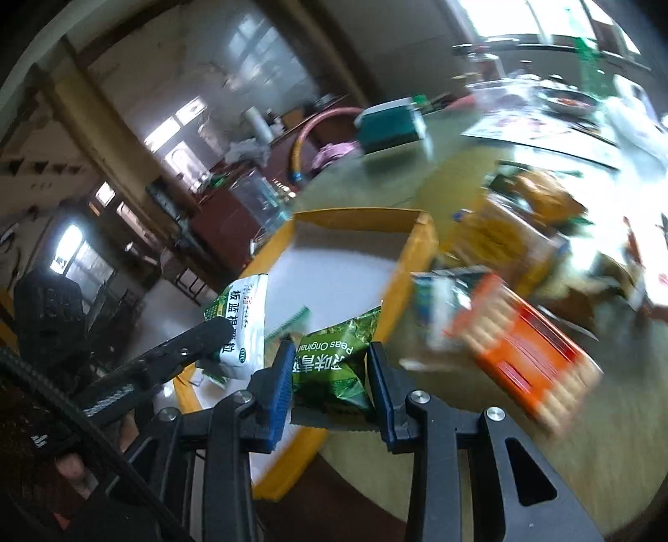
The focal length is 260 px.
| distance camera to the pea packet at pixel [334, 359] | 101 mm |
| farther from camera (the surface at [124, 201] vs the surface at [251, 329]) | the surface at [124, 201] |
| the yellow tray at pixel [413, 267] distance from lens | 233 mm |
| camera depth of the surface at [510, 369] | 132 mm |
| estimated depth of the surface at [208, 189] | 1214 mm |
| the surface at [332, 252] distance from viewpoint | 355 mm |
